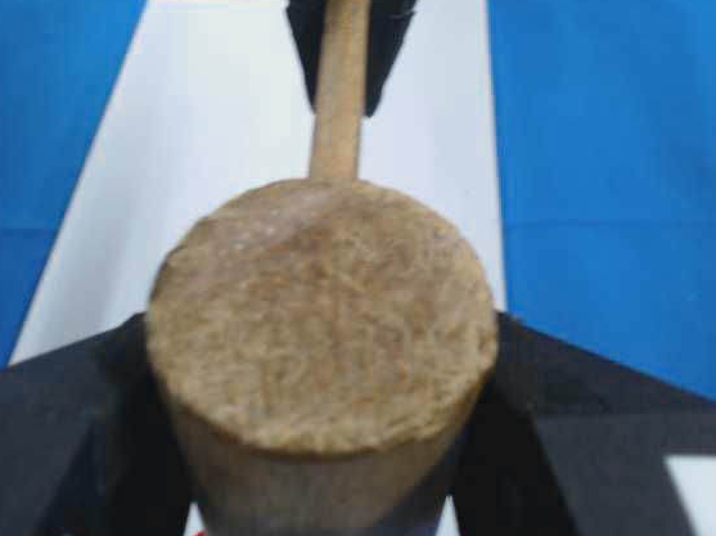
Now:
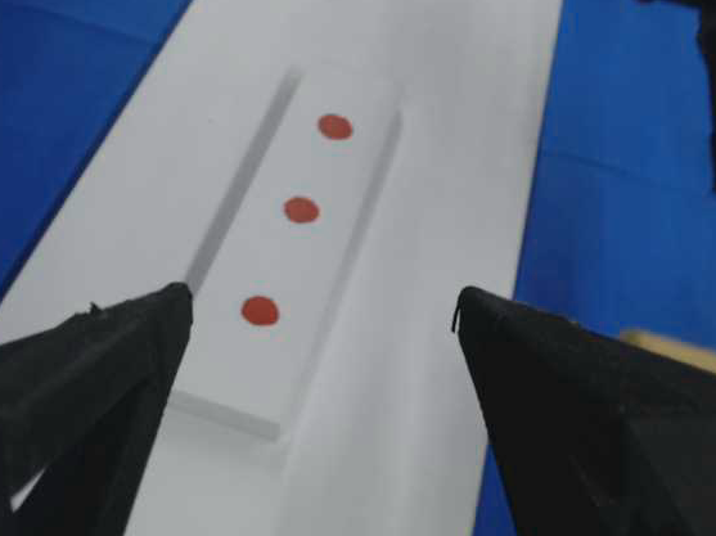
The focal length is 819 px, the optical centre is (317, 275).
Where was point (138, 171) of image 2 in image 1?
hidden
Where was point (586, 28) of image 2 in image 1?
[523, 64]
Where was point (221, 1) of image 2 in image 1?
[115, 158]
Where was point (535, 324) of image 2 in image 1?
on the gripper
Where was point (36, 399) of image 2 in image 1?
on the gripper
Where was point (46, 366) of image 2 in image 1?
on the gripper
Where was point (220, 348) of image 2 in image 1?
out of view
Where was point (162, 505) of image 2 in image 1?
out of view
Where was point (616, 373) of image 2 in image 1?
on the gripper
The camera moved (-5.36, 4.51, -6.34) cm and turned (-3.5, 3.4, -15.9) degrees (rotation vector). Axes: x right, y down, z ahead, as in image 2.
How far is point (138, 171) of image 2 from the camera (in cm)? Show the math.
In image 1: hidden, so can't triangulate
Depth by eye ≈ 41.8 cm
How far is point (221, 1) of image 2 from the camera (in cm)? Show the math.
In image 1: (115, 158)
Lens distortion: small
Corrected for the turn = (115, 158) rotated by (3.5, -3.4, 15.9) degrees = (109, 45)
Shift in x = 109 - 221 = -112 px
Pixels from centre = 109 - 317 = -208 px
Depth = (focal length · move right - pixels from centre · move ahead) / shift = (819 · (-5.36) - (-208) · (-6.34)) / (-112) = (-4389.84 - 1318.72) / (-112) = -5708.56 / (-112) = 51.0 cm
